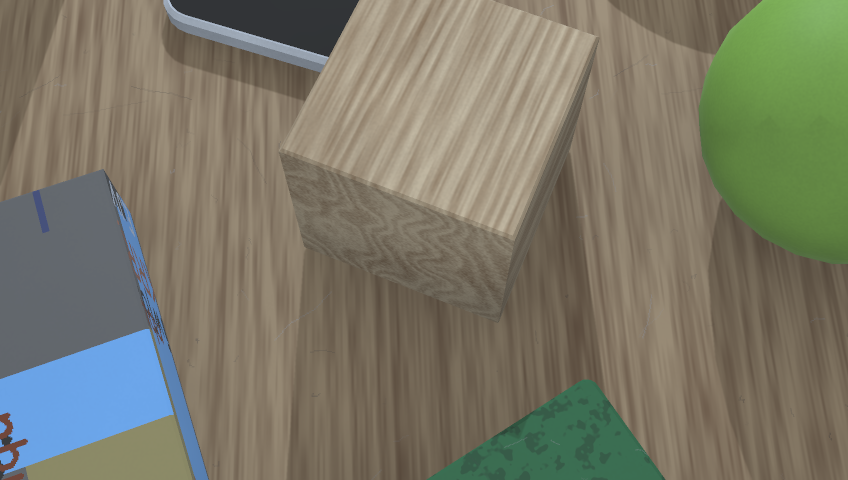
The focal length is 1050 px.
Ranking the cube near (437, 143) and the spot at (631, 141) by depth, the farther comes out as the spot at (631, 141).
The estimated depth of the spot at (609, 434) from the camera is 235 mm.
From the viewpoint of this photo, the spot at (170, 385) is 255 mm away.
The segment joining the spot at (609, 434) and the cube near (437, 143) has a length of 76 mm.
